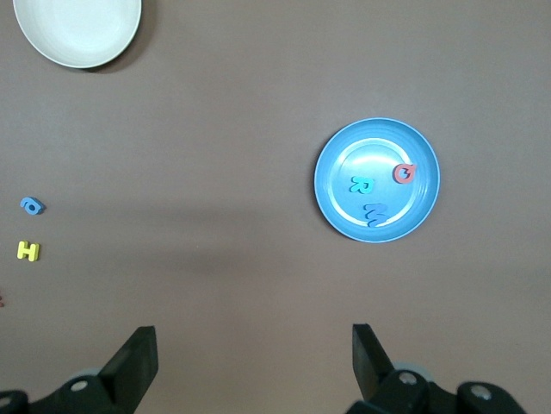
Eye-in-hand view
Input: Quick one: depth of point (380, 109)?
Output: Close to 0.536 m.
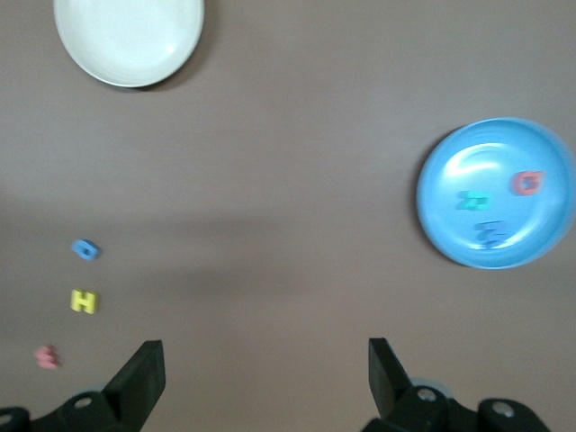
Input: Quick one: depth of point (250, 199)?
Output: Close to 0.497 m.
